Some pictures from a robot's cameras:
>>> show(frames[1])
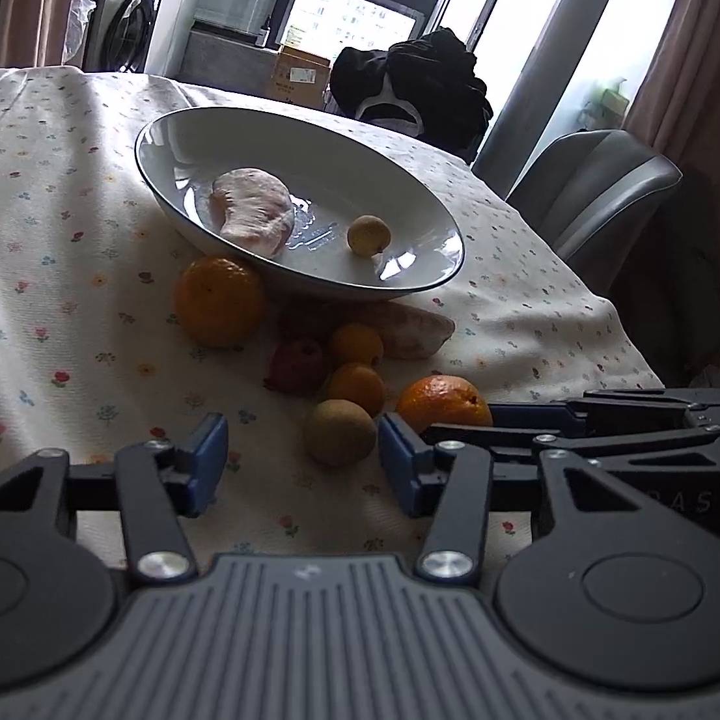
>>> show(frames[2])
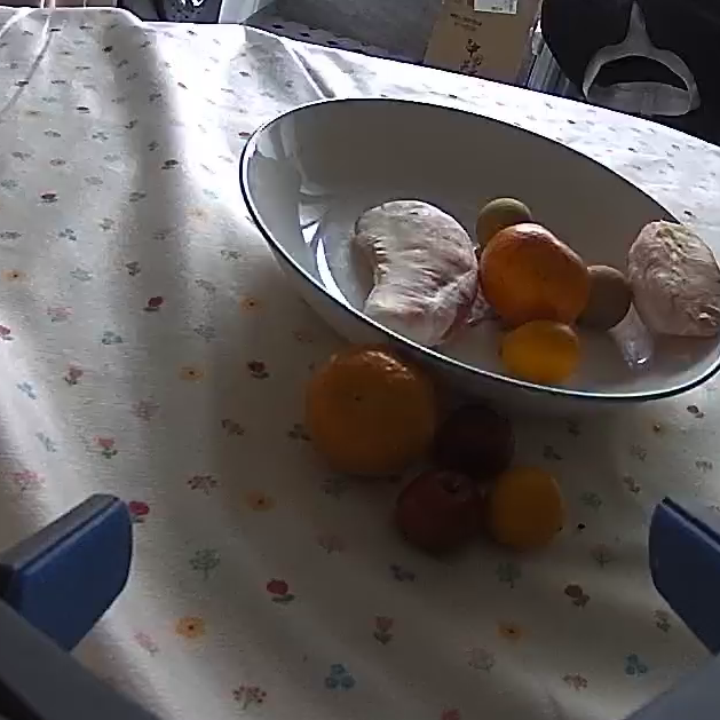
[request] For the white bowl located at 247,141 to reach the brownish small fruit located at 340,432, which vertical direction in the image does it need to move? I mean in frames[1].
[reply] down
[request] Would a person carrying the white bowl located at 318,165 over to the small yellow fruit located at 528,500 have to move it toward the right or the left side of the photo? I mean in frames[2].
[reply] right
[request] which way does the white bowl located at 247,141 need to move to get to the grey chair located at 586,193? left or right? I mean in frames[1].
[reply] right
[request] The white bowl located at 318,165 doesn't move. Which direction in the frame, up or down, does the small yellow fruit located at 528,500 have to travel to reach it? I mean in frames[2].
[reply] up
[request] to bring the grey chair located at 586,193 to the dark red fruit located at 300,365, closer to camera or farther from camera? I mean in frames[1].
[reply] closer
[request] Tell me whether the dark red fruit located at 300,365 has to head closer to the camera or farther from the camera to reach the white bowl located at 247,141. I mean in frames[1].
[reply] farther
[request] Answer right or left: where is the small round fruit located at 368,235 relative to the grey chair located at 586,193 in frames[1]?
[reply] left
